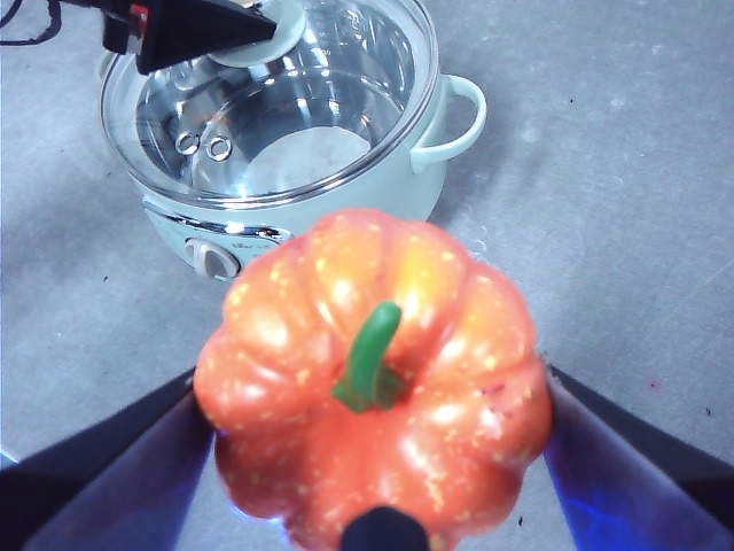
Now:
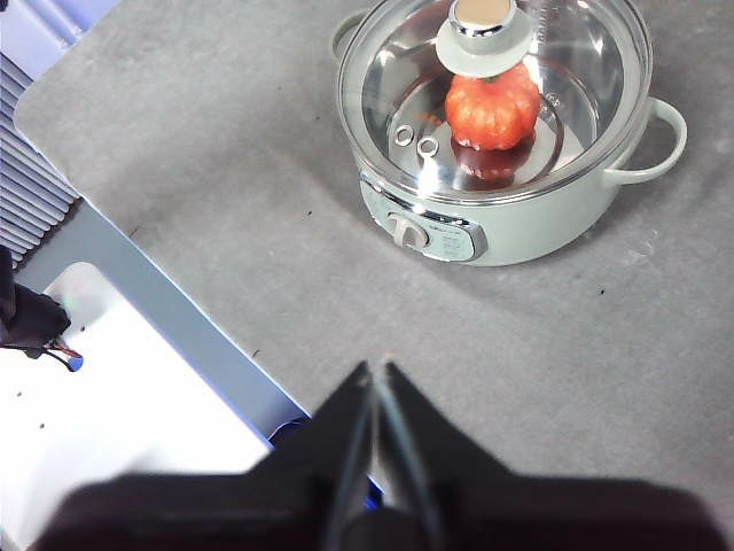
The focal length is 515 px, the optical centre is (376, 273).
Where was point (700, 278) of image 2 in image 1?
[537, 263]
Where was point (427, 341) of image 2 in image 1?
hidden
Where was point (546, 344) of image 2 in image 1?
hidden
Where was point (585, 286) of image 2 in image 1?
hidden
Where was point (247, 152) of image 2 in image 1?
[24, 224]
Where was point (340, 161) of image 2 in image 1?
[139, 214]
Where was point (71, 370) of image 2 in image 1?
out of view
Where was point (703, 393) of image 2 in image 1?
hidden
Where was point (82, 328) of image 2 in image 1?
out of view
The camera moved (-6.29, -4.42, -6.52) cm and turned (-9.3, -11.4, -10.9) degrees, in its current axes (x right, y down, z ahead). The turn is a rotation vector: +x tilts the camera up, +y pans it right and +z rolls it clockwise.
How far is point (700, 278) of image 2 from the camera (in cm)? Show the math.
Same point in image 1: (537, 263)
Lens distortion: small
Without the rotation = (537, 263) rotated by (9.3, 11.4, 10.9) degrees = (668, 218)
Shift in y = 218 − 278 = -60 px
Pixels from centre = 218 − 273 = -55 px
Depth = (focal length × move down − pixels from centre × move ahead) ÷ shift = (515 × (-4.42) − (-55) × (-6.52)) ÷ (-60) = (-2276.3 − 358.6) ÷ (-60) = -2634.9 ÷ (-60) = 43.9 cm
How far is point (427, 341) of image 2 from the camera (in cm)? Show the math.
Same point in image 1: hidden, so can't triangulate
Depth ≈ 47.9 cm
